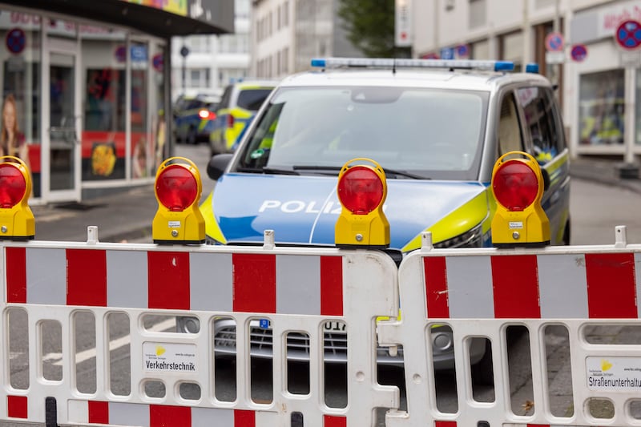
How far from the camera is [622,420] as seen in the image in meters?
4.18

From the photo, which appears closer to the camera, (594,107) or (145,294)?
(145,294)

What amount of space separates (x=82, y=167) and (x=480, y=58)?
25293 millimetres

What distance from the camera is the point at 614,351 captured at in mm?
4184

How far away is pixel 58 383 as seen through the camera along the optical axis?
4.76m

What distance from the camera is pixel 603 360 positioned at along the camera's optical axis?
4.22 meters

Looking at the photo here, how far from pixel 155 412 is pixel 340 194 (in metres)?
1.19

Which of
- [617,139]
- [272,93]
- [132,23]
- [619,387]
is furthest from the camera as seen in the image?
[617,139]

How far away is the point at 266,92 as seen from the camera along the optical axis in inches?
1000

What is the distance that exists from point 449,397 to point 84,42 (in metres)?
13.8

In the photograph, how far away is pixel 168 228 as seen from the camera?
4555 mm

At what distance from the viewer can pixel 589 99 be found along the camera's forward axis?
30562 mm

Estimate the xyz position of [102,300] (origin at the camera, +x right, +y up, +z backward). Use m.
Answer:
(-0.89, -0.36, -4.69)

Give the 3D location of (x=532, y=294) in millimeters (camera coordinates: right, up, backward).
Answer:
(780, -298, -4227)

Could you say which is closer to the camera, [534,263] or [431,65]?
[534,263]

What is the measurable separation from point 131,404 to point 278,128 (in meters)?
3.30

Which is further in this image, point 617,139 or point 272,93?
point 617,139

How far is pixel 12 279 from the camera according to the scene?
4781mm

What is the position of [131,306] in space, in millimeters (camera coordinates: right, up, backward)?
(-767, -378, -4664)

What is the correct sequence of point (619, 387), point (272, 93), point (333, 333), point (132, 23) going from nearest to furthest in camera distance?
point (619, 387) < point (333, 333) < point (272, 93) < point (132, 23)

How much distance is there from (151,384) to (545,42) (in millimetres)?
30340

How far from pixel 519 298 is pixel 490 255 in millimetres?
191

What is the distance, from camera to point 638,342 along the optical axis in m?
7.00
